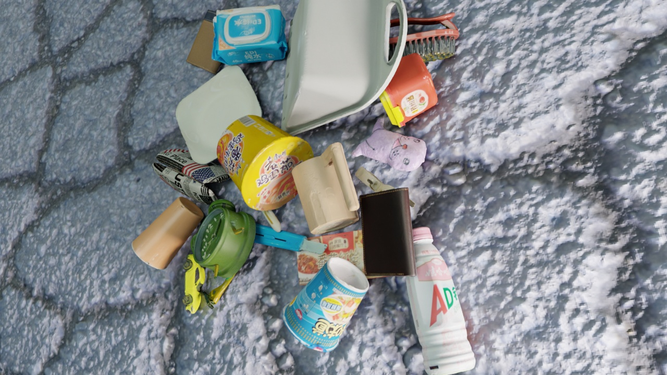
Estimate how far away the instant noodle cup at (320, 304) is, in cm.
69.7
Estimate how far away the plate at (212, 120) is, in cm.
89.1
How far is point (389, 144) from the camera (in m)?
0.720
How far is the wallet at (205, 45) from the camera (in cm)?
94.4
